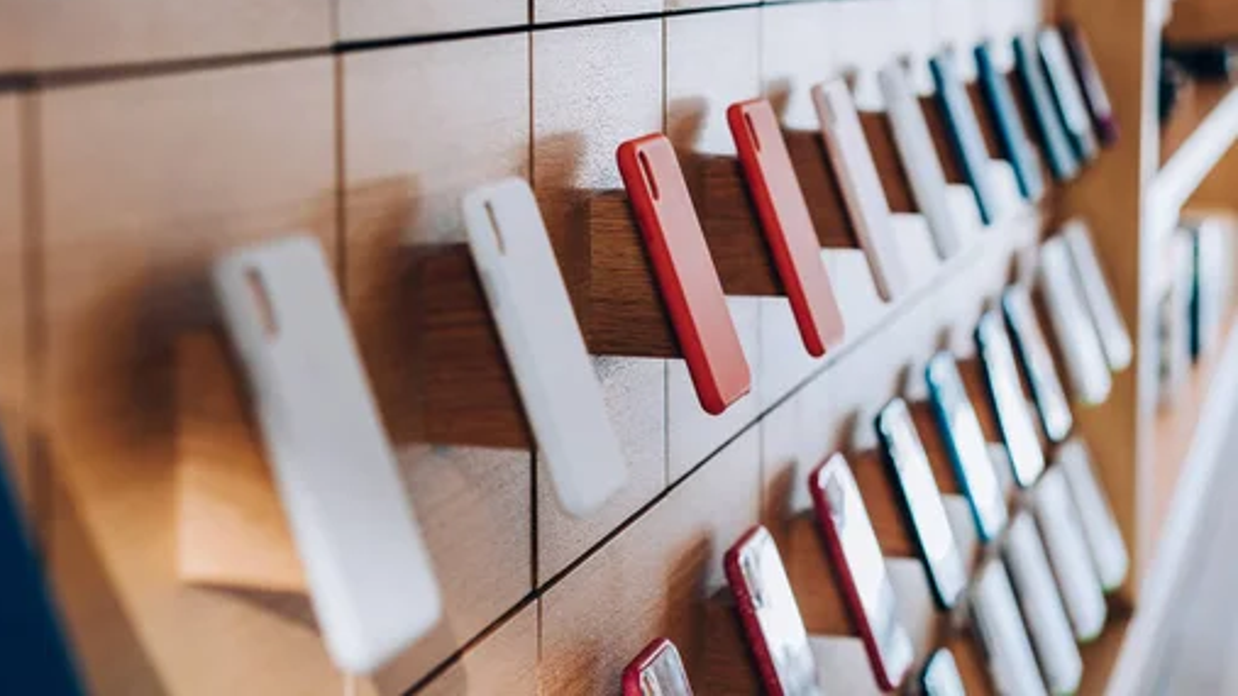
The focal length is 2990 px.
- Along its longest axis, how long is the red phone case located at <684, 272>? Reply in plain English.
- Probably 0.14 m.
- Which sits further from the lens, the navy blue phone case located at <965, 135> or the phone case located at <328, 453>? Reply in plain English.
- The navy blue phone case is further.
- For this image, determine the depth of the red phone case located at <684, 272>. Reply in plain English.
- I'd say 1.49 m.
